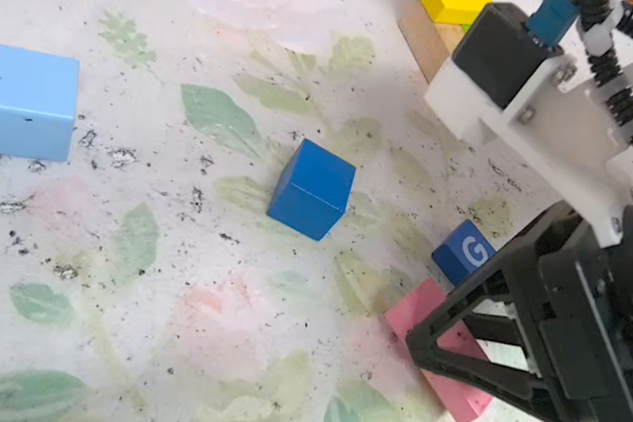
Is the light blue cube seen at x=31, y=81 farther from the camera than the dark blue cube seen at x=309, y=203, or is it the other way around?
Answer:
dark blue cube
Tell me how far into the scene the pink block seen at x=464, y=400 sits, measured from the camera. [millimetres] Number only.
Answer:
257
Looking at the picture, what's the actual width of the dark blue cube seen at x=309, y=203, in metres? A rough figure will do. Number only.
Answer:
0.03
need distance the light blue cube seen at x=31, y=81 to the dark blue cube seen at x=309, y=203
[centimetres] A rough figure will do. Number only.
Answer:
12
